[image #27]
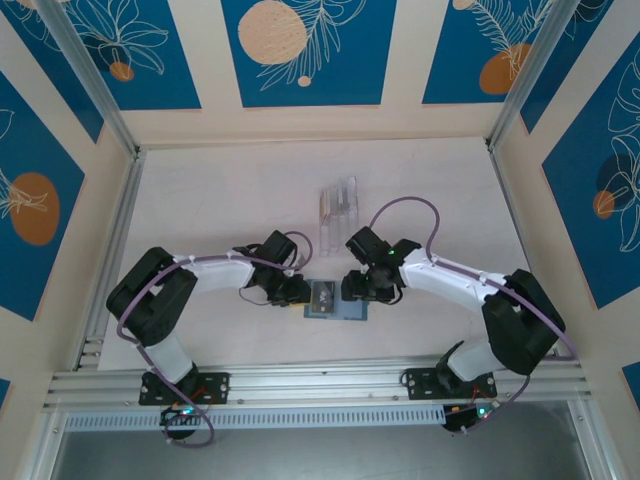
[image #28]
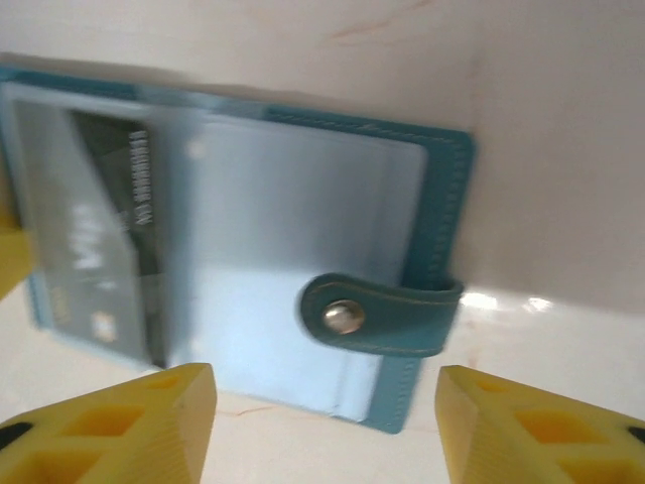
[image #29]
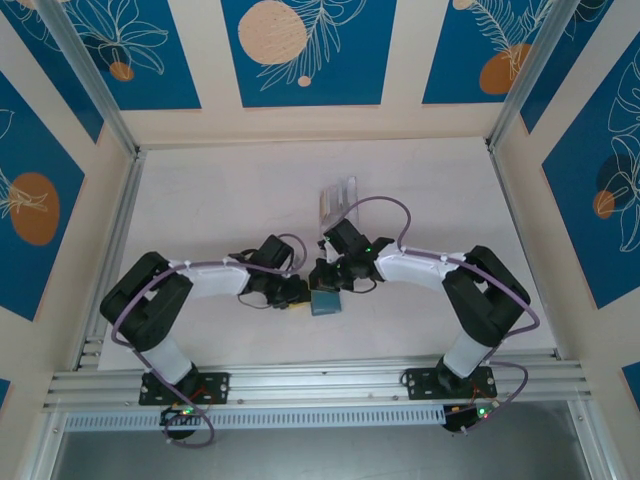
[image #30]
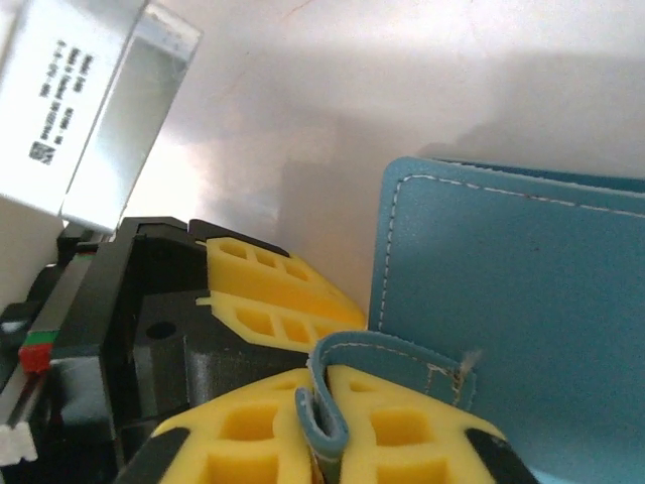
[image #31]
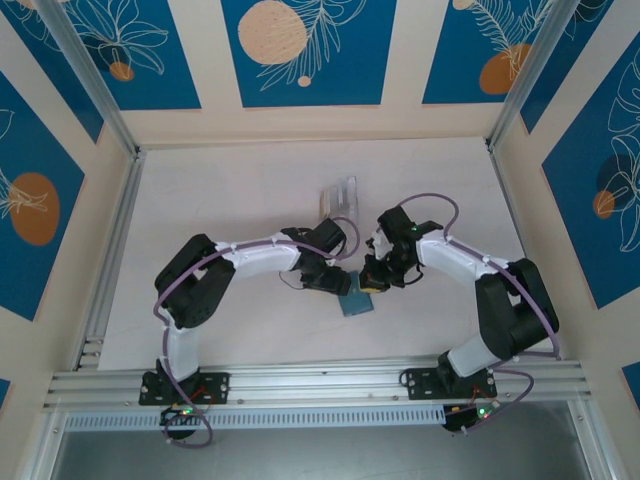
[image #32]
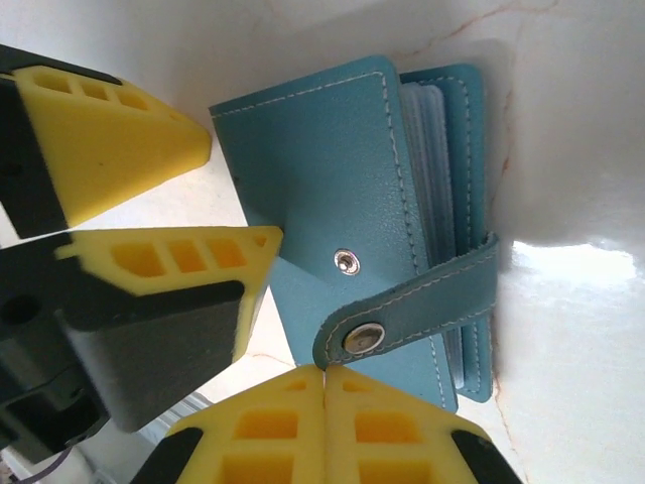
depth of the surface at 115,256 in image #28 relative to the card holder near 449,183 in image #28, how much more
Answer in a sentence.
The surface at 115,256 in image #28 sits 2.8 cm further back.

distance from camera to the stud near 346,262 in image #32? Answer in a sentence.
I'd say 11.7 cm.

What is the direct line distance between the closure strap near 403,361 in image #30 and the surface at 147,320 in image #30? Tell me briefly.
Looks like 6.3 cm.

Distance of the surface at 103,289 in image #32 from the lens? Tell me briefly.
7.7 cm, roughly.

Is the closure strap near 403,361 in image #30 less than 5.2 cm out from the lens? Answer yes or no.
no

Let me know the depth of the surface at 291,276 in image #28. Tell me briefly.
About 13.1 cm from the camera.

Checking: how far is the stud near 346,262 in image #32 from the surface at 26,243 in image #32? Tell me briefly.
Estimated: 7.7 cm.

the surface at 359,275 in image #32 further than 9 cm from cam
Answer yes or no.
yes

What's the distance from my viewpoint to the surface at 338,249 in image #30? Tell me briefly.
14.2 cm from the camera.

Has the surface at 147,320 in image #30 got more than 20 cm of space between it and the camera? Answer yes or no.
no

